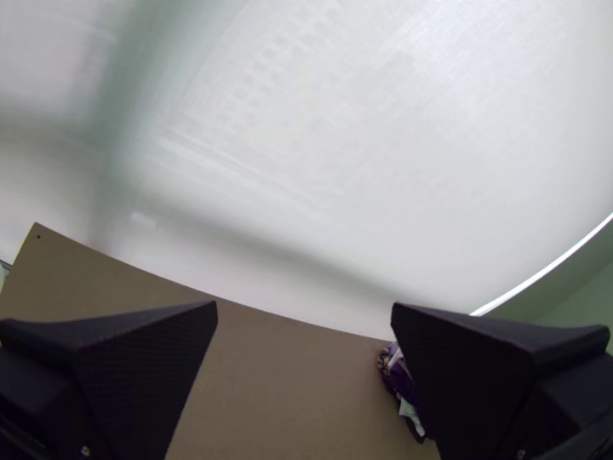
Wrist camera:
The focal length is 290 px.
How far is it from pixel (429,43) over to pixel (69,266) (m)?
0.664 m
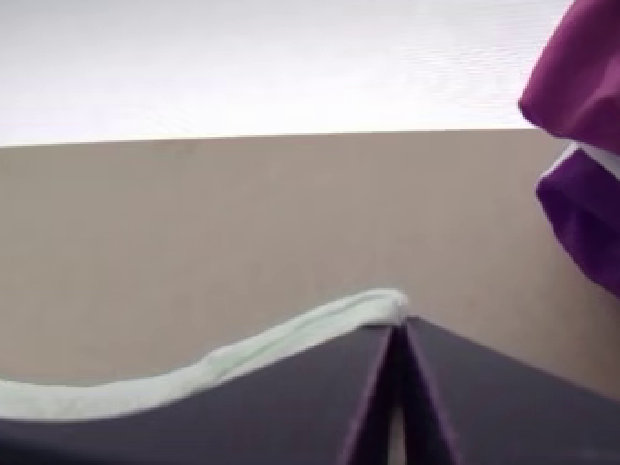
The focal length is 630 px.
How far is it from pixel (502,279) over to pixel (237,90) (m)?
0.314 m
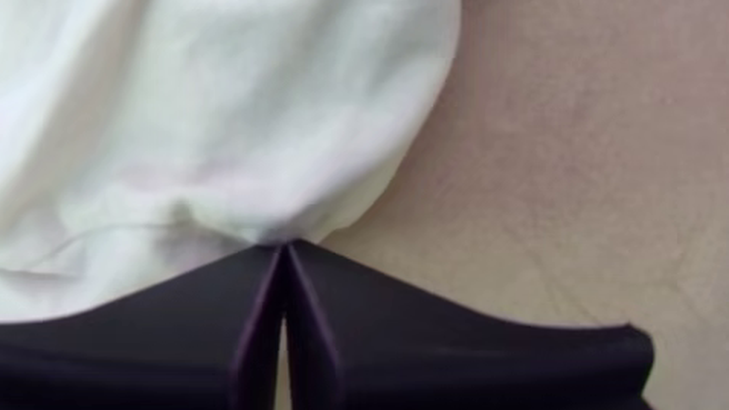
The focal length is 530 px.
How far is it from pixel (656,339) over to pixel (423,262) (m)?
0.077 m
